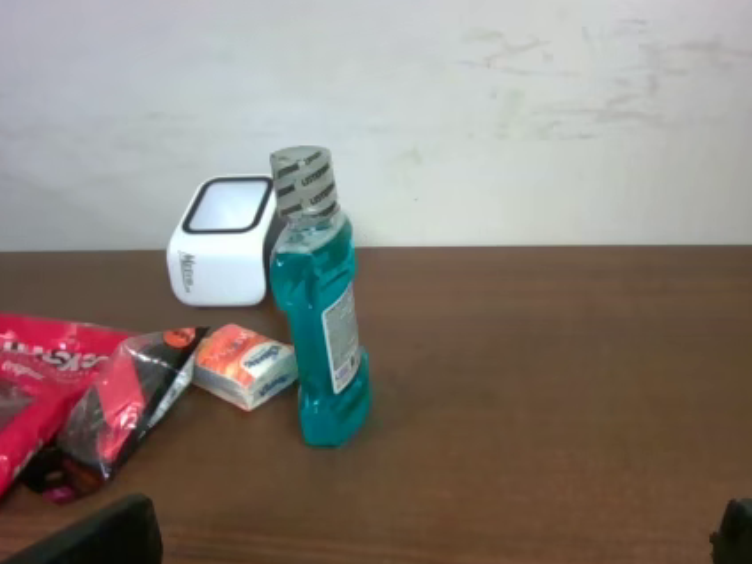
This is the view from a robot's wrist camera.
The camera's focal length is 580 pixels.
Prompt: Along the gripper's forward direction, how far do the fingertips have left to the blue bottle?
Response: around 209mm

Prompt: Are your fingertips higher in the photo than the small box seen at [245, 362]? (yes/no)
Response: no

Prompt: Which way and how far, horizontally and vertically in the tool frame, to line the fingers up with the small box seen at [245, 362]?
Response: 132mm to the left, 123mm down

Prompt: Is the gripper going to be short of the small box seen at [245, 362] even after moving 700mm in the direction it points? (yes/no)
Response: no

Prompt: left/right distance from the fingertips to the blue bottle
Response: 65mm to the left

